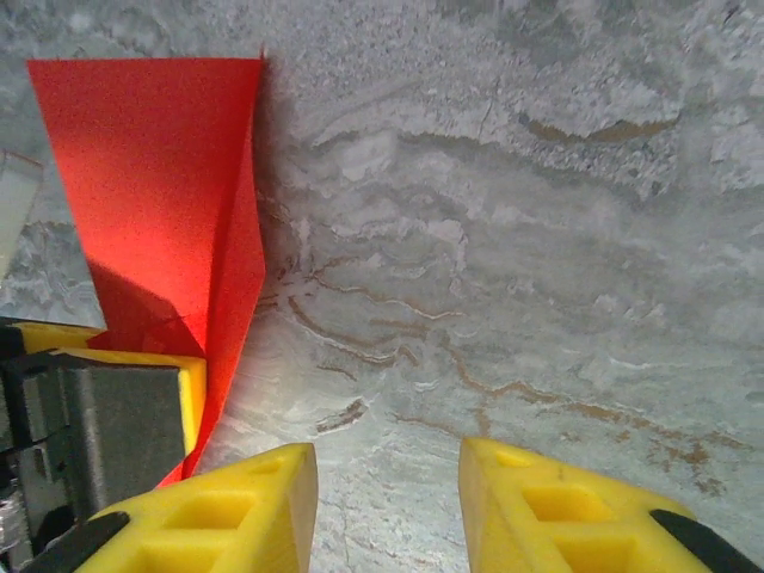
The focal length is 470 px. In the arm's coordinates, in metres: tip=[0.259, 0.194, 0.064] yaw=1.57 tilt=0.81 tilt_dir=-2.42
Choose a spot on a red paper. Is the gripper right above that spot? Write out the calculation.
Red paper: at (149, 134)
Spot straight below the gripper: (488, 426)
Gap right in the picture ≈ -0.122 m
Gap up in the picture ≈ 0.111 m
Picture right, in the arm's axes = (cos(yaw), sin(yaw)) = (cos(1.57), sin(1.57)) = (0.001, 1.000)
Picture up, in the arm's axes = (-sin(yaw), cos(yaw)) = (-1.000, 0.001)
Move = gap right · picture right + gap up · picture up = -0.122 · (0.001, 1.000) + 0.111 · (-1.000, 0.001) = (-0.111, -0.122) m
New position = tip + move = (0.259, 0.194) + (-0.111, -0.122) = (0.148, 0.072) m
Length of the move = √((-0.111)² + (-0.122)²) = 0.165 m
Lined up (within 0.02 m)? 0.165 ≥ 0.02, so no
